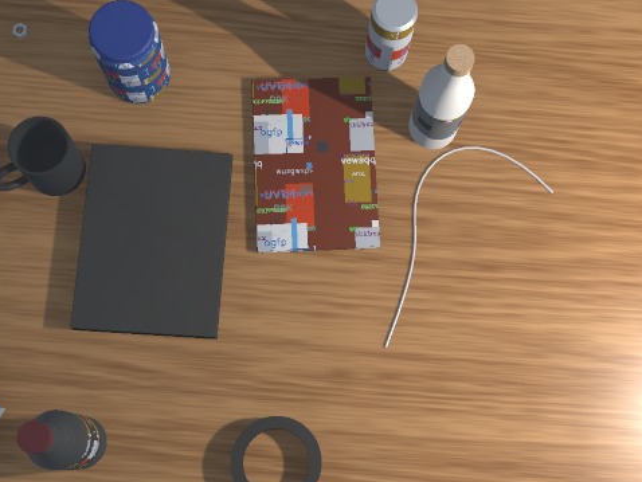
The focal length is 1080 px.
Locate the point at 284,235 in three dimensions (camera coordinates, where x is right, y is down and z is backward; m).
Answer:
(-0.044, -0.006, -1.290)

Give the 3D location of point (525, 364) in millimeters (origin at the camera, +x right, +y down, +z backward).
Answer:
(243, 147, -1276)

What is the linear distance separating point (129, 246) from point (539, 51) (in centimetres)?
56.7

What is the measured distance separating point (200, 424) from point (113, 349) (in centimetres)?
13.5

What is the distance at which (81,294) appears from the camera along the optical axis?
1.258 m

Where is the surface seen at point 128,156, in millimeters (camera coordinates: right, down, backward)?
(-231, -101, -1294)

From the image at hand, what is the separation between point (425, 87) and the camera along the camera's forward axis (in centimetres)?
119.0

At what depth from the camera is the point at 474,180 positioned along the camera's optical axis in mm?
1321

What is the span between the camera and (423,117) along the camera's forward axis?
1.238 meters

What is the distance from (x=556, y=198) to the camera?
1319 millimetres

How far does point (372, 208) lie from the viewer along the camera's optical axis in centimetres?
129.9

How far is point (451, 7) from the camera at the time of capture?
1367 millimetres

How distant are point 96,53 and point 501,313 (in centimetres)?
56.0

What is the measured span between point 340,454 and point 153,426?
21.8 centimetres

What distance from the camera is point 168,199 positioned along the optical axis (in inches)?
50.56

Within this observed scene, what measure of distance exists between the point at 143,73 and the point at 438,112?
341mm

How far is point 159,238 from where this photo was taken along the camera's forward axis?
1.274 metres
